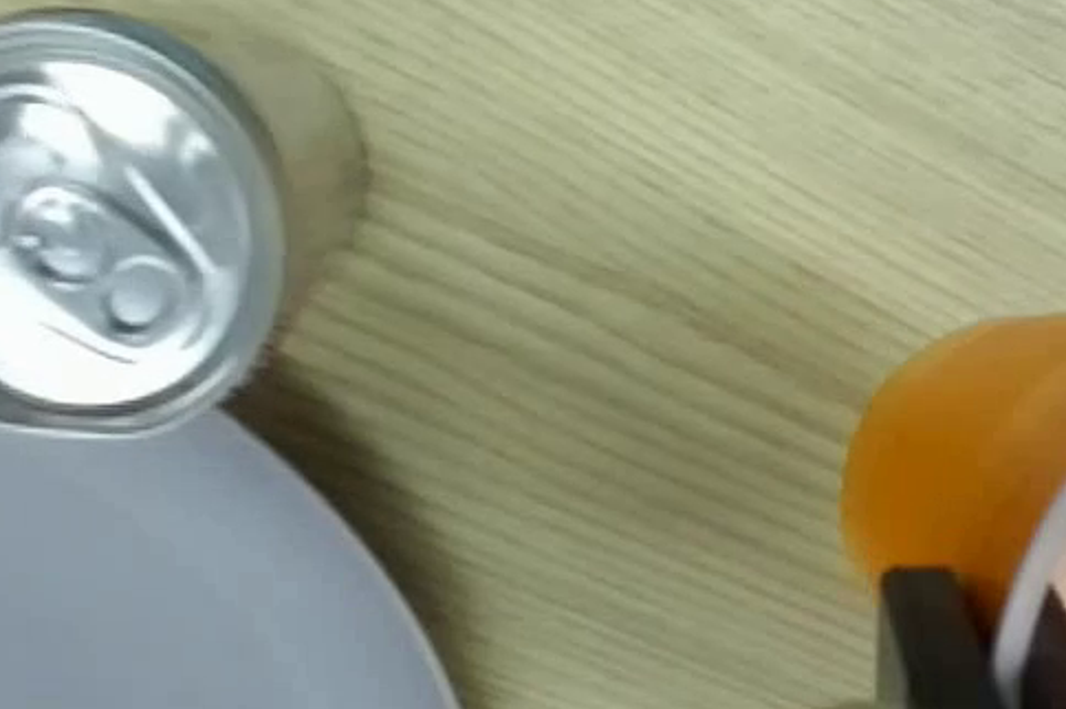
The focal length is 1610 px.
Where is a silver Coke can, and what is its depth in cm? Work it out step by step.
Position in the image: (106, 192)
Opposite edges: (64, 428), (137, 23)
Apparent span = √((137 - 64)² + (428 - 23)²) = 412 px
Physical span ≈ 5.4 cm
Depth = focal length · physical span / apparent span = 1610 · 5.4 / 412 = 21.1 cm
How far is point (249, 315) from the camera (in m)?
0.21
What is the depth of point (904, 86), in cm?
31.5
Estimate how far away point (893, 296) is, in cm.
32.8
